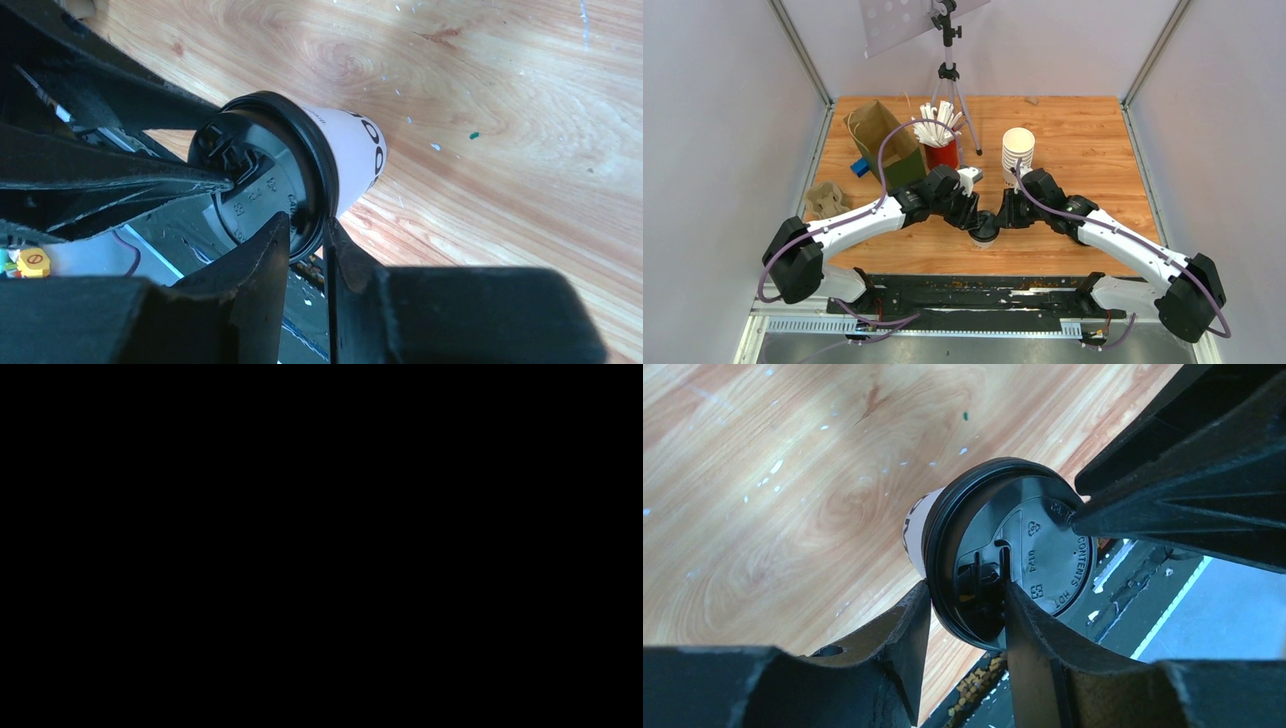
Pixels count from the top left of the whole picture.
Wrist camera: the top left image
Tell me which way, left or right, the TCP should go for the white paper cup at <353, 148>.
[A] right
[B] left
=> [A] right
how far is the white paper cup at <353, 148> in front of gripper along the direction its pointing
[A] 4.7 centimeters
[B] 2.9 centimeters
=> [A] 4.7 centimeters
